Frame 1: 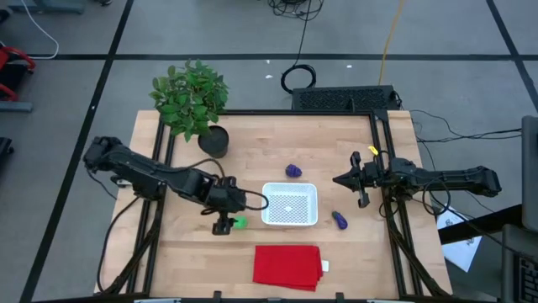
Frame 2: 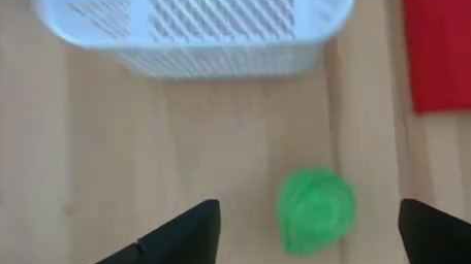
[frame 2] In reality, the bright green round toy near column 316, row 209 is 2 in wide.
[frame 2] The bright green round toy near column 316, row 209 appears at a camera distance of 8 in.
